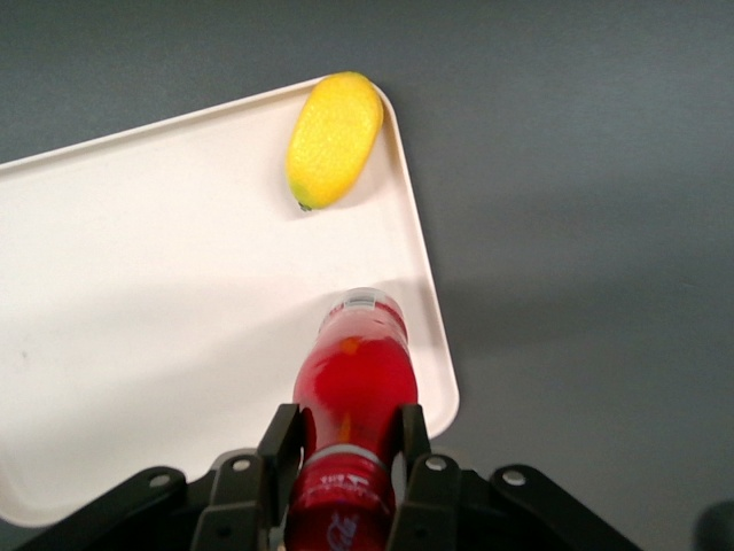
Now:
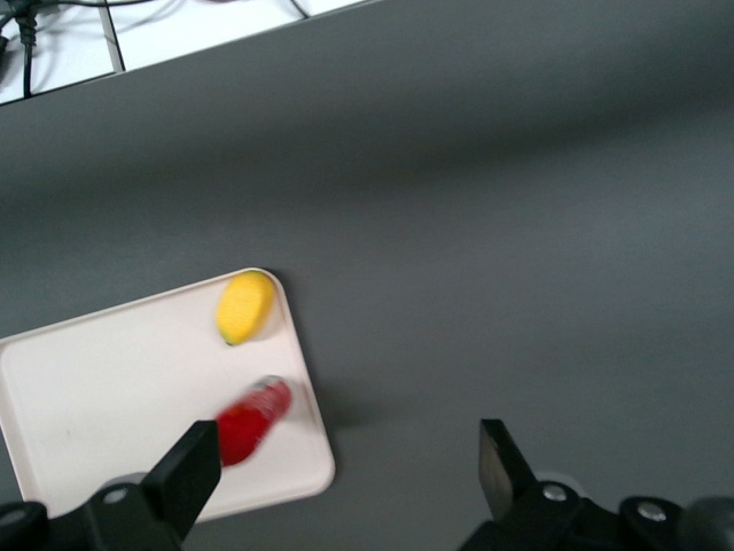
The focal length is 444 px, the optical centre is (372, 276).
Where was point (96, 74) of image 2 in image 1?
out of view
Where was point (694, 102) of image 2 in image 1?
out of view
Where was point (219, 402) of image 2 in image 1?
[279, 310]
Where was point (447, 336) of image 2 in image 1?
[649, 207]
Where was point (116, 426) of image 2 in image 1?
[105, 346]
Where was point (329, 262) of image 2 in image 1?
[474, 73]
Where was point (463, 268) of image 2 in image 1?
[692, 93]
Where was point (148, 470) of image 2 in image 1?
[163, 411]
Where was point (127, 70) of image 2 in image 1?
out of view
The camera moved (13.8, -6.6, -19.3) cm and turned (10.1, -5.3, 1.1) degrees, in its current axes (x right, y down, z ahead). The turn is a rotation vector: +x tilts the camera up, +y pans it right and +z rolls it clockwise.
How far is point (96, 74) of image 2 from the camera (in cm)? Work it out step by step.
In image 1: out of view, so can't triangulate
Estimated depth ≈ 52.0 cm
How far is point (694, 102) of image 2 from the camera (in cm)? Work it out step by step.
In image 1: out of view, so can't triangulate
Estimated depth ≈ 45.6 cm
